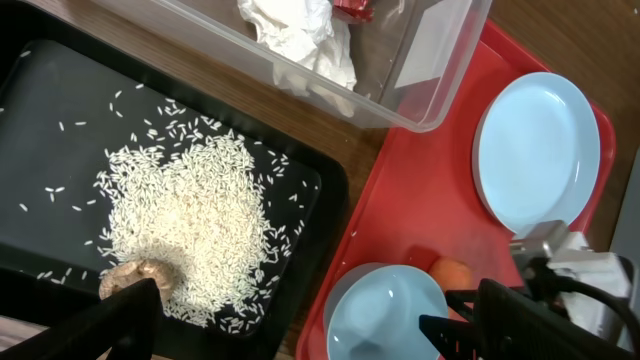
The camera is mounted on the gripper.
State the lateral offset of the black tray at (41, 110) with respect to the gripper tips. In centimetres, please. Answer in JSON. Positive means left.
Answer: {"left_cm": 20.3}
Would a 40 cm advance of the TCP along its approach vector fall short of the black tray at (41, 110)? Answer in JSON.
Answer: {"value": false}
